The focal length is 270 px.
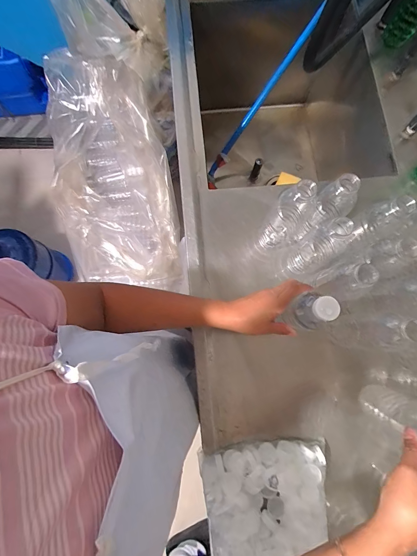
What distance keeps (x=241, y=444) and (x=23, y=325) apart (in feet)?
1.426

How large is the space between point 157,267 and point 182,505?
1399mm

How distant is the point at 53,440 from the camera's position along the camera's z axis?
204mm

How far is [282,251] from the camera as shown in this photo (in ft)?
1.826

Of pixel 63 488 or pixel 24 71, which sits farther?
pixel 24 71

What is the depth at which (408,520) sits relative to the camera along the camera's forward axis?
285 millimetres

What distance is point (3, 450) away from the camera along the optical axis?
17.9 cm

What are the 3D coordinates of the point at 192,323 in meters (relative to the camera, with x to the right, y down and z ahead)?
(-0.026, 0.073, 0.430)

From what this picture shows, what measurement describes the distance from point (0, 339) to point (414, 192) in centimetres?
80.7

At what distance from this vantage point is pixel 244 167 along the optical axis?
109.4 cm

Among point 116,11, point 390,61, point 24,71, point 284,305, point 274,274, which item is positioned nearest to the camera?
point 284,305

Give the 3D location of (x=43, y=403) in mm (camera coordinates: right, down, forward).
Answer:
(-128, 97, 209)

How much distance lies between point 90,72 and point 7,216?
1165mm

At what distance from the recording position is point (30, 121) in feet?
5.361

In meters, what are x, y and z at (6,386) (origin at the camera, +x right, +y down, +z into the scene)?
(-0.150, 0.080, 0.199)

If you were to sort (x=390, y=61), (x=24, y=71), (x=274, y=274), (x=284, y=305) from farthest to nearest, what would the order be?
(x=24, y=71), (x=390, y=61), (x=274, y=274), (x=284, y=305)

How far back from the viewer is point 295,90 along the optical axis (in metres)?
0.970

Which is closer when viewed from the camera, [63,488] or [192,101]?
[63,488]

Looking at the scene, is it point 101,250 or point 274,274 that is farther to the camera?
point 101,250

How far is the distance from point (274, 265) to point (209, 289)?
0.482 feet

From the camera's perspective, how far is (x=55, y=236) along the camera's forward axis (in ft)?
5.015

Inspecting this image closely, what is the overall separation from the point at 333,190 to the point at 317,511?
51.3cm

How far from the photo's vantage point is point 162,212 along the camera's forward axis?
686mm
